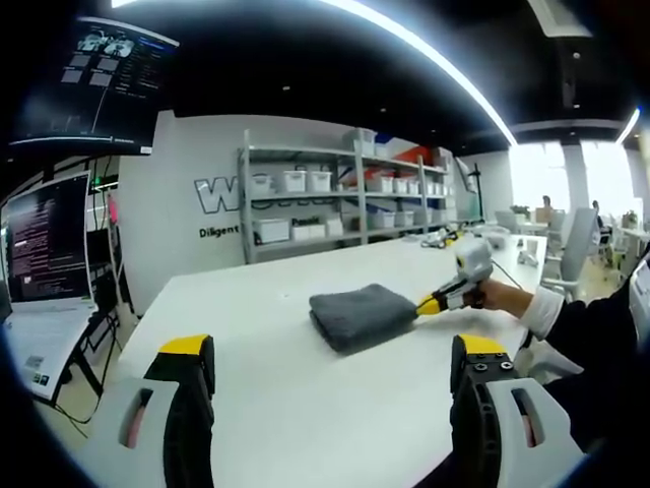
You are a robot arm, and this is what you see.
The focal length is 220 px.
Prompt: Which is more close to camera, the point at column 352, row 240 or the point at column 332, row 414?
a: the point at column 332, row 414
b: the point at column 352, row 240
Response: a

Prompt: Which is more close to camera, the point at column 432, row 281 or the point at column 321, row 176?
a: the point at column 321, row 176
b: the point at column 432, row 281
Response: b

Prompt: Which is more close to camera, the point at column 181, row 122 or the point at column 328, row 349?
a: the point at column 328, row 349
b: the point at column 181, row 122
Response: a

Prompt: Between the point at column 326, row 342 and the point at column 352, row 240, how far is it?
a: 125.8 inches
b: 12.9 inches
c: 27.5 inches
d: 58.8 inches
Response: a

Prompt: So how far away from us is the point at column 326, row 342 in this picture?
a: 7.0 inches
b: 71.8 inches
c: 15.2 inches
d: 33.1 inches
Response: c

